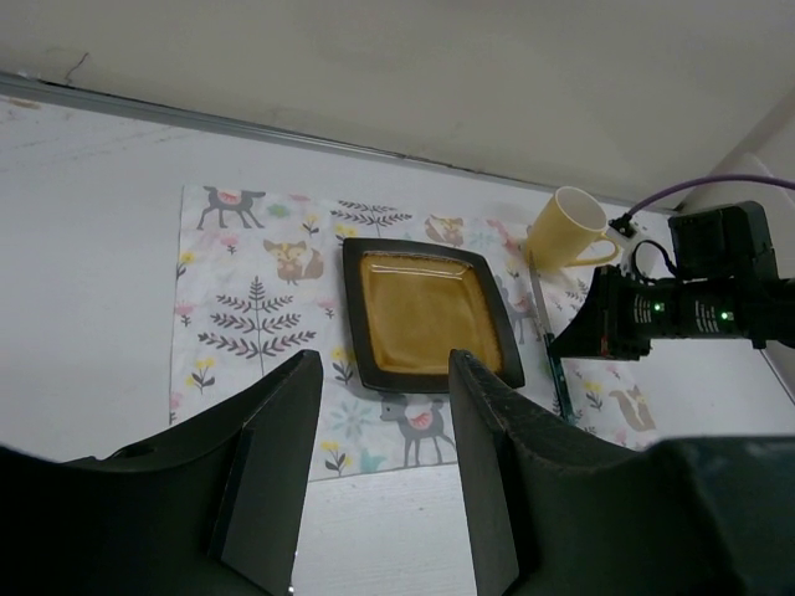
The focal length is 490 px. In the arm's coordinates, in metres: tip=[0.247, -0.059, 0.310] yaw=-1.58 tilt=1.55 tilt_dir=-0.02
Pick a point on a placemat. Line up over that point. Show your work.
Placemat: at (261, 292)
Going straight down, the gripper lands at: (265, 549)
Gap right in the image ≈ -0.044 m
Gap up in the image ≈ 0.243 m
Image right, in the arm's axes = (cos(yaw), sin(yaw)) = (cos(-1.58), sin(-1.58)) = (-0.009, -1.000)
Image up, in the arm's axes = (-sin(yaw), cos(yaw)) = (1.000, -0.009)
Move = gap right * image right + gap up * image up = -0.044 * (-0.009, -1.000) + 0.243 * (1.000, -0.009) = (0.243, 0.042) m
New position = tip + move = (0.247, -0.059) + (0.243, 0.042) = (0.490, -0.017) m
Length of the move = sqrt(0.243^2 + 0.042^2) = 0.247 m
Already lined up (within 0.02 m)? 0.247 >= 0.02, so no
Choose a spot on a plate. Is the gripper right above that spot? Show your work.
Plate: at (424, 301)
Going straight down, the gripper lands at: (265, 549)
Gap right in the image ≈ 0.138 m
Gap up in the image ≈ 0.276 m
Image right, in the arm's axes = (cos(yaw), sin(yaw)) = (cos(-1.58), sin(-1.58)) = (-0.009, -1.000)
Image up, in the arm's axes = (-sin(yaw), cos(yaw)) = (1.000, -0.009)
Move = gap right * image right + gap up * image up = 0.138 * (-0.009, -1.000) + 0.276 * (1.000, -0.009) = (0.275, -0.140) m
New position = tip + move = (0.247, -0.059) + (0.275, -0.140) = (0.522, -0.199) m
Length of the move = sqrt(0.275^2 + (-0.140)^2) = 0.309 m
Lined up (within 0.02 m)? 0.309 >= 0.02, so no
